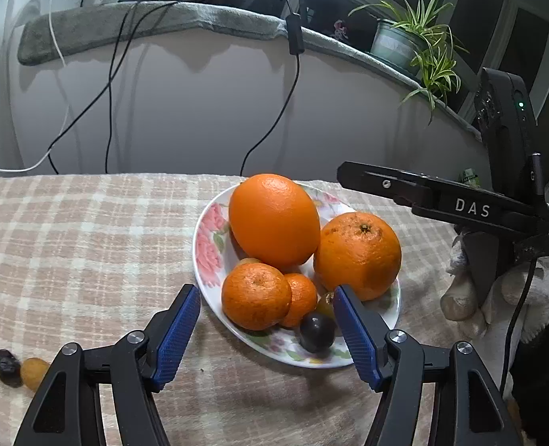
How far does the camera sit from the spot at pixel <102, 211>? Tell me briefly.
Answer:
It's 0.190 metres away.
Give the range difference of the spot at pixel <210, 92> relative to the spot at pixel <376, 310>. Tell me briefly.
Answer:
Roughly 0.159 metres farther from the camera.
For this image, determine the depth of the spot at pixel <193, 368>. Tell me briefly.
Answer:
0.133 metres from the camera.
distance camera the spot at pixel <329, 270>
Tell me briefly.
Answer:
It's 0.176 metres away.
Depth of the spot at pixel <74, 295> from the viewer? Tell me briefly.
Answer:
About 0.131 metres.
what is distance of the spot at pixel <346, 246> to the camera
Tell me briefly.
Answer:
Maybe 0.172 metres.
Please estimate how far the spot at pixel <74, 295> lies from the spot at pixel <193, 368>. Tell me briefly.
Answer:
Approximately 0.105 metres.
